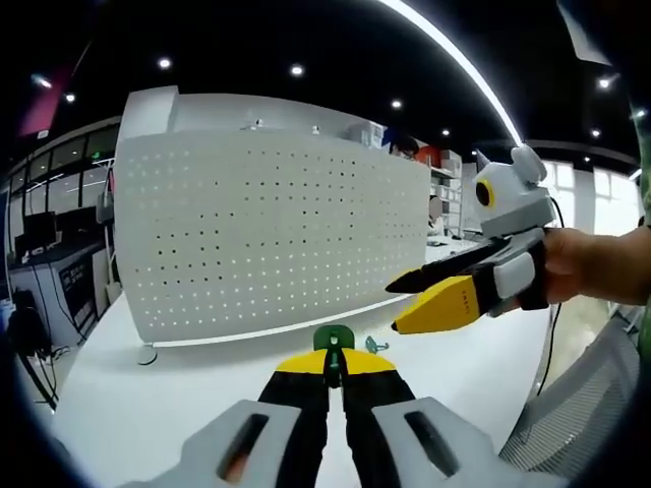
<question>Say how far pixel (323, 178) is from pixel (308, 327). In millimeters, please.</question>
<answer>297</answer>
<question>quick q: pixel (302, 175) farther from cam than pixel (271, 361)? (yes/no)</question>
<answer>Yes</answer>
<question>Depth estimate for pixel (308, 327), please. In millimeters, please.</question>
<answer>421</answer>
<question>I need to know which of pixel (323, 178) and pixel (358, 225) is farther from the camera.</question>
<answer>pixel (358, 225)</answer>
<question>Range to pixel (387, 185), in millimeters?</question>
<answer>462</answer>
<question>What is the depth value of pixel (272, 333), in millimeters?</question>
<answer>386</answer>
